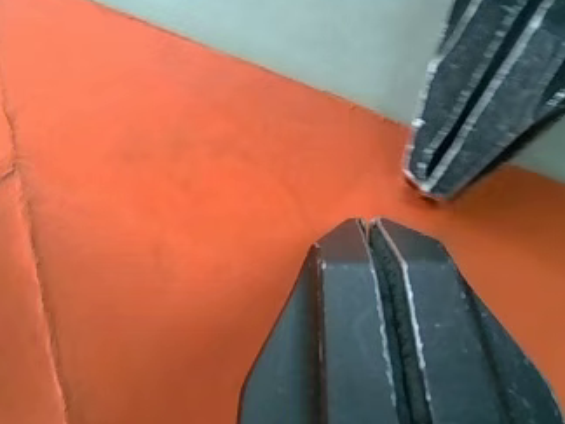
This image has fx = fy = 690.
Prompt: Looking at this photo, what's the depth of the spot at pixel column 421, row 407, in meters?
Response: Measured from the camera, the spot at pixel column 421, row 407 is 0.061 meters away.

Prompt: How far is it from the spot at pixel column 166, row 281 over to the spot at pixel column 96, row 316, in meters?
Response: The real-world distance between the spot at pixel column 166, row 281 and the spot at pixel column 96, row 316 is approximately 0.010 meters.

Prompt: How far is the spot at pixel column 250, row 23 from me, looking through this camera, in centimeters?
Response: The depth of the spot at pixel column 250, row 23 is 13.1 centimeters.

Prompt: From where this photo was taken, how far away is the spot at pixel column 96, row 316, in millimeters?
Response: The depth of the spot at pixel column 96, row 316 is 93 millimeters.

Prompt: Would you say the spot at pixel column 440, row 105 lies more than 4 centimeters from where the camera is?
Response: Yes

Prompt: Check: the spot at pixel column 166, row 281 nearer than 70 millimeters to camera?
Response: No

